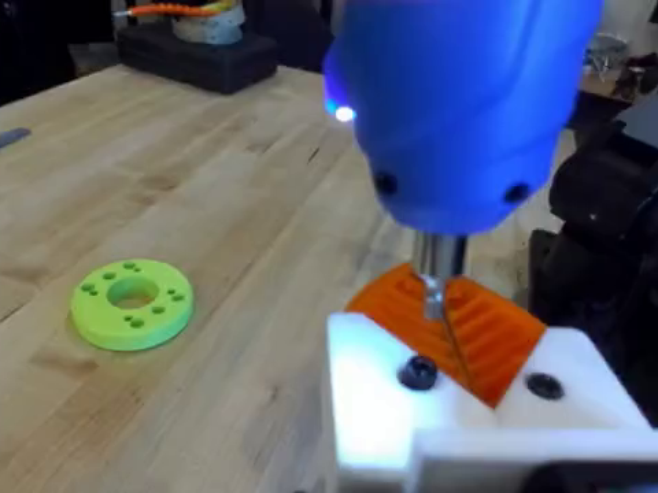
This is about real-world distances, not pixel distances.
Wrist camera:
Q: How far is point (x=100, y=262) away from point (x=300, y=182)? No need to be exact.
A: Around 25 cm.
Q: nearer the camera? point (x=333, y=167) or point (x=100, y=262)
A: Point (x=100, y=262).
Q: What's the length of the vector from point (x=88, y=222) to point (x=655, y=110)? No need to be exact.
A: Around 49 cm.
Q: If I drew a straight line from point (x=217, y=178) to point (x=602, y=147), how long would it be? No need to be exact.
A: Around 39 cm.
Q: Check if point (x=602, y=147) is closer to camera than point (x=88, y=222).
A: Yep.
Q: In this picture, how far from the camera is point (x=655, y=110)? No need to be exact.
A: Around 37 cm.
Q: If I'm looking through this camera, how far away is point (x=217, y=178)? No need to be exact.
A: Around 58 cm.
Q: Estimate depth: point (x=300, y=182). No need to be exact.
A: Around 60 cm.
